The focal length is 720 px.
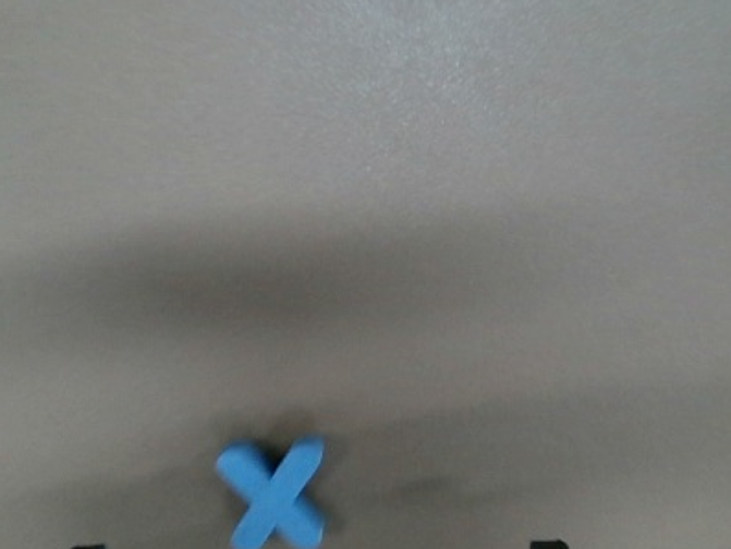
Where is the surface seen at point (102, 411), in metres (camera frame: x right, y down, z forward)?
(-0.078, 0.040, 0.209)

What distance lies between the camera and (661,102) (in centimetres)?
19.5

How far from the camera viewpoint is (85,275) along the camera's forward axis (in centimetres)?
20.1

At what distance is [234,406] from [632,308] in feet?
0.391

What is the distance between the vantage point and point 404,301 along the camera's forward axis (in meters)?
0.204

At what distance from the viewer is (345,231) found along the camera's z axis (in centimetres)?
20.0

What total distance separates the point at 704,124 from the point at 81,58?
0.170 meters

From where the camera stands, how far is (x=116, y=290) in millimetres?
202

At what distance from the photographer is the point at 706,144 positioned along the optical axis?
0.646 ft

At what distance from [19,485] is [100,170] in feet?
0.325

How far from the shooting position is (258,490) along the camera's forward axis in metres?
0.206

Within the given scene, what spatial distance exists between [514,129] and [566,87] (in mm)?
18

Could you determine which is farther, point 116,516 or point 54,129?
point 116,516

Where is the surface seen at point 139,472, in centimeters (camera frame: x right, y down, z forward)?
(-6.8, 6.0, 21.2)

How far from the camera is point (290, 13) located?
189 millimetres

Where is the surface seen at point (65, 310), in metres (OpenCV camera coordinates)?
(-0.086, 0.010, 0.203)

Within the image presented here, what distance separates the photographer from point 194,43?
0.625 feet

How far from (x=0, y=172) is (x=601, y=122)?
0.165m

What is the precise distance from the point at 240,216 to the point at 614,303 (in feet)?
0.359
